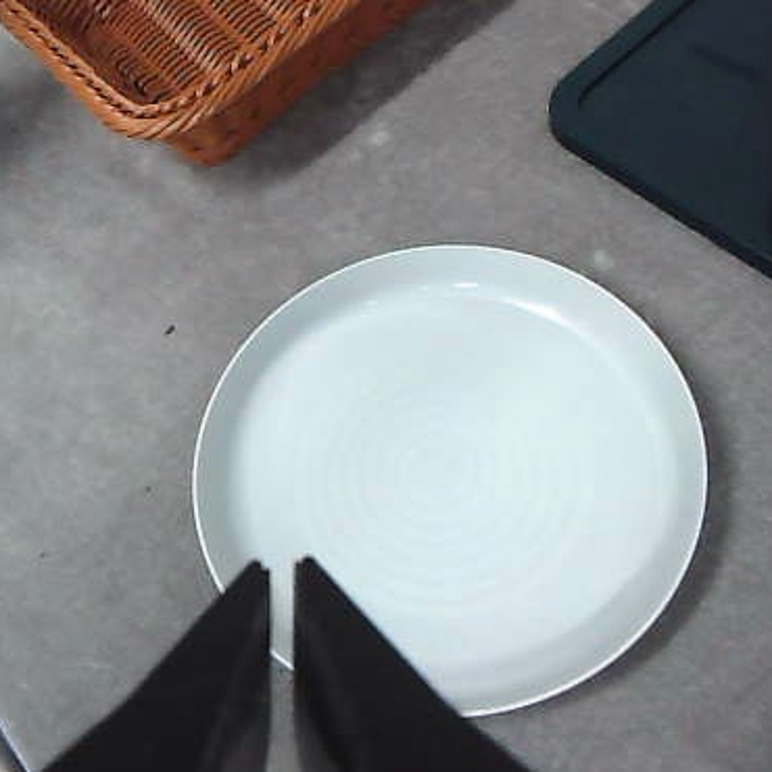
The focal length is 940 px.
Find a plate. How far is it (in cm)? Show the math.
Location: (453, 424)
Opposite edges: (209, 403), (695, 540)
Apparent size = √((695 − 209)² + (540 − 403)²) = 505 px
Physical size ≈ 18.4 cm
Depth = focal length × physical size ÷ apparent size = 940 × 18.4 ÷ 505 = 34.2 cm
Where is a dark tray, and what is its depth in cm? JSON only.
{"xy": [689, 107], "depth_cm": 40.6}
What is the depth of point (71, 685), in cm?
35.7
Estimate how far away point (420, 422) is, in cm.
36.8
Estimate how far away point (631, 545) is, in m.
0.325
